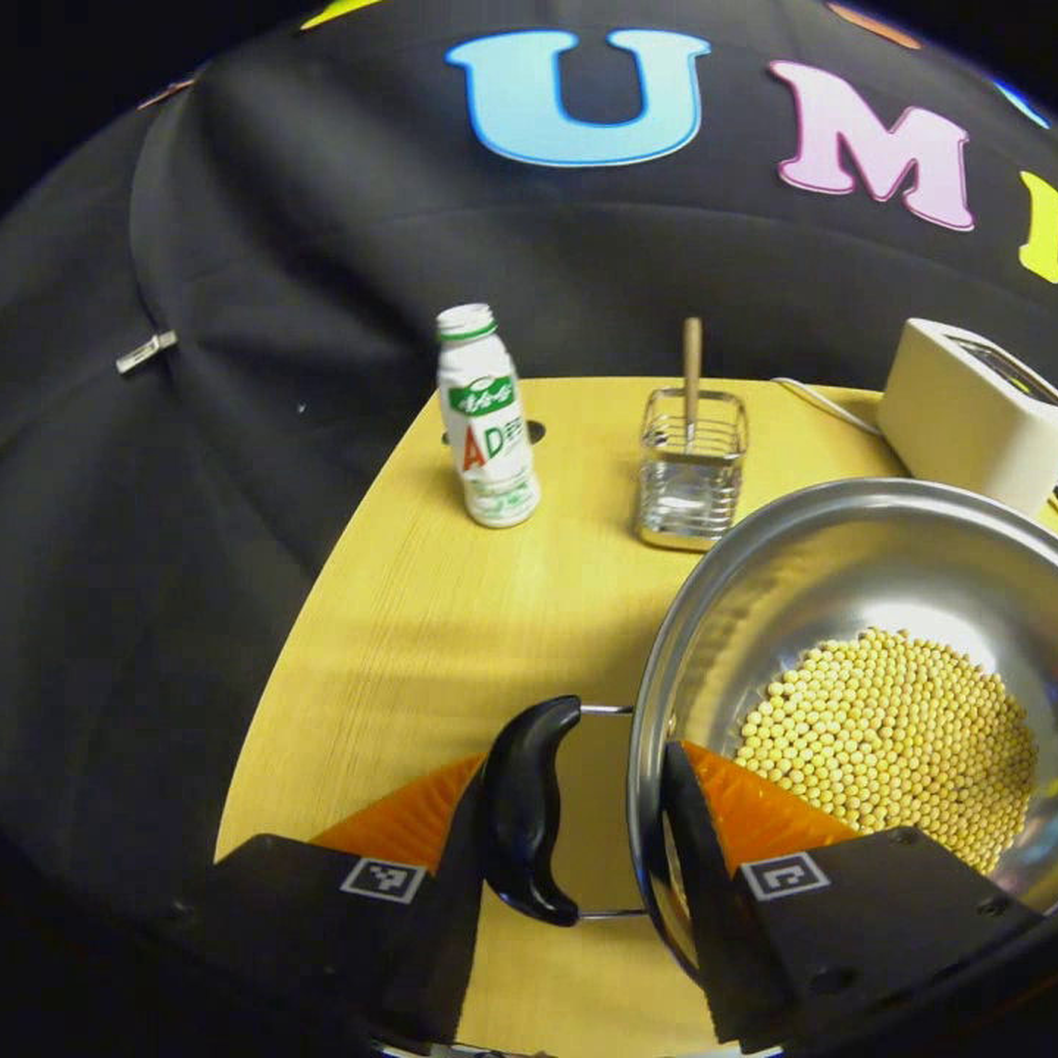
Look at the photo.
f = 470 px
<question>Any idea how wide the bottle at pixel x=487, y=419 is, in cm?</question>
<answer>6.0 centimetres.</answer>
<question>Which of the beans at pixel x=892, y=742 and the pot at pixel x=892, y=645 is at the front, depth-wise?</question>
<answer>The beans.</answer>
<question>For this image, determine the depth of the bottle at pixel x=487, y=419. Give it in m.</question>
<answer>0.324 metres.</answer>
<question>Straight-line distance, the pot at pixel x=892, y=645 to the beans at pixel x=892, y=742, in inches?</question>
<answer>2.4 inches.</answer>
